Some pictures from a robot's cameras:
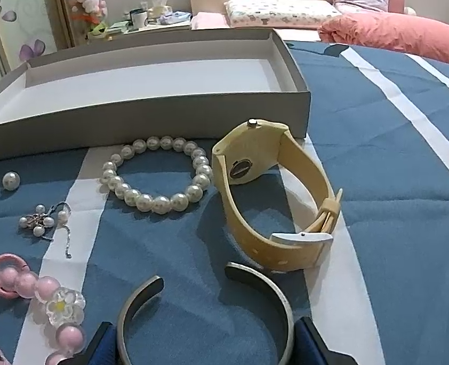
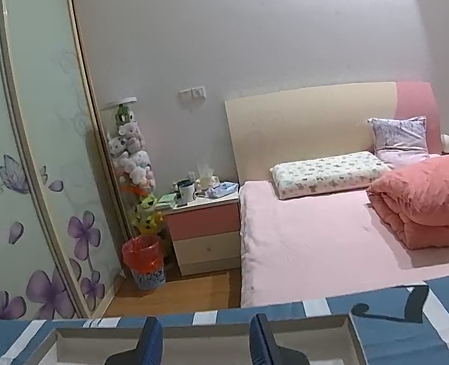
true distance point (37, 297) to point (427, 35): 115.3 inches
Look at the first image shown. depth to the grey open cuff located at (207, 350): 4.5 inches
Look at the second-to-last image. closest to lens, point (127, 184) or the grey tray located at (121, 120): point (127, 184)
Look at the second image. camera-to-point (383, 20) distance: 76.4 inches
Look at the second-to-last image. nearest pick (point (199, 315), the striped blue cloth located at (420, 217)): point (199, 315)
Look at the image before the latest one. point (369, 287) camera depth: 5.2 inches
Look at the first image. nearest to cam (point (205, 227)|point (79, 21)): point (205, 227)
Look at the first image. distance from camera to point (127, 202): 6.9 inches
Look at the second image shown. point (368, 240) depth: 44.3 inches
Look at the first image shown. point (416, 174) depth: 7.7 inches
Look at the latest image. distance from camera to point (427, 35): 75.8 inches
